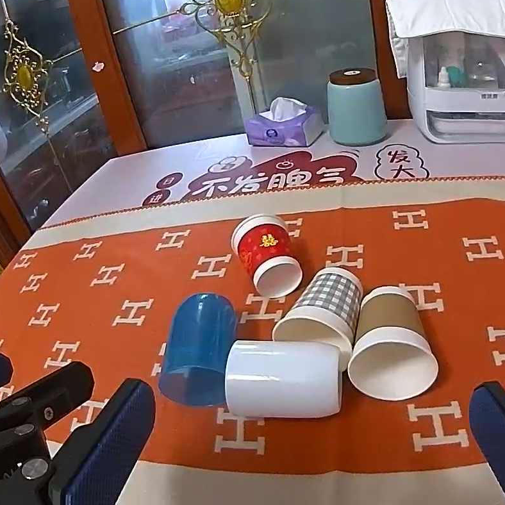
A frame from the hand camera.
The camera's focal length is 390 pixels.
If this photo were cut into a left photo and a right photo, which one, right or left, would the brown paper cup seen at (x=391, y=345) mostly be missing from?
left

Which half of the frame is the worse place to drop a tool that must not touch the teal canister, right or left?
right

Viewed from the camera, which direction does the checked paper cup seen at (x=324, y=311) move if it trades places with the blue plastic cup seen at (x=195, y=348): right or left?
left

When painting this scene from back to front, would the brown paper cup seen at (x=391, y=345) be painted before the teal canister?
no

Putting the brown paper cup seen at (x=391, y=345) and the white cup seen at (x=281, y=379) in a lunchbox without changing their sideways order in the image, on which side does the brown paper cup seen at (x=391, y=345) end up: right or left?
right

On a mirror-reversed display of this view, which side of the blue plastic cup seen at (x=195, y=348) would the checked paper cup seen at (x=324, y=311) show up on, right or left?
left

